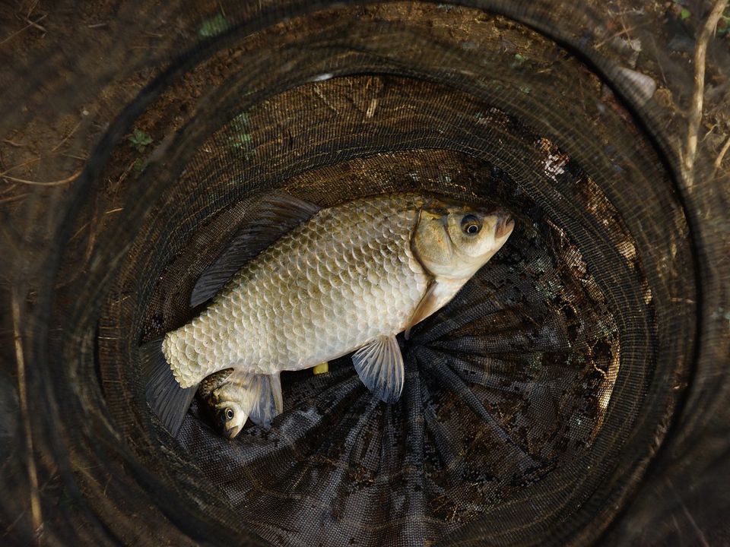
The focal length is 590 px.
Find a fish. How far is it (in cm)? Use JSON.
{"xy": [316, 298], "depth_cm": 31.1}
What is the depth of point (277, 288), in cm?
31.1
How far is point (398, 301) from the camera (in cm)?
31.4
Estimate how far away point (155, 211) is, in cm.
30.3
